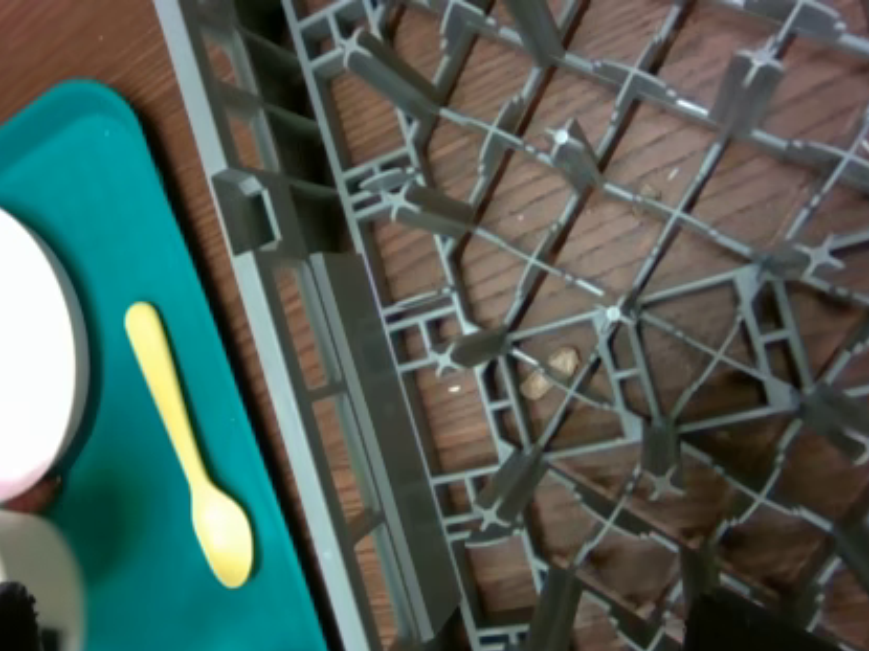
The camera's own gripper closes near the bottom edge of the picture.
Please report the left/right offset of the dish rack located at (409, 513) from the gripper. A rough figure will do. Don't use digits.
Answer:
Right: two centimetres.
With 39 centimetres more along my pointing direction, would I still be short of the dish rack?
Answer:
No.
